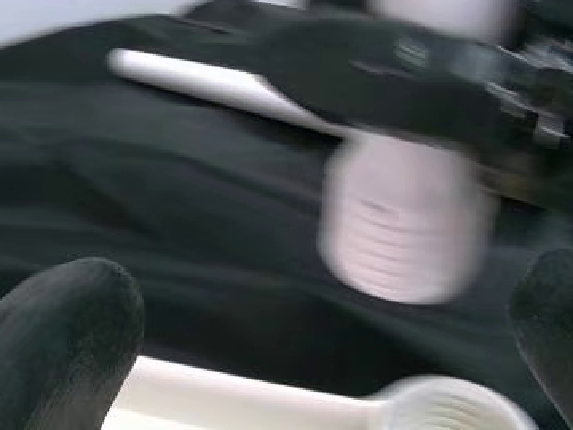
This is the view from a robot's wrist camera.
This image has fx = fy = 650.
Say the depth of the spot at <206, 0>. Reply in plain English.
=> From the lens, the spot at <206, 0> is about 77.9 cm away.
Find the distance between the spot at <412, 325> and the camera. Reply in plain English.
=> Looking through the camera, the spot at <412, 325> is about 30.6 cm away.
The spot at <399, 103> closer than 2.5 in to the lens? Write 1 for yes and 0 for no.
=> 0
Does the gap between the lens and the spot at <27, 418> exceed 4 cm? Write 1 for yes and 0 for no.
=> 1
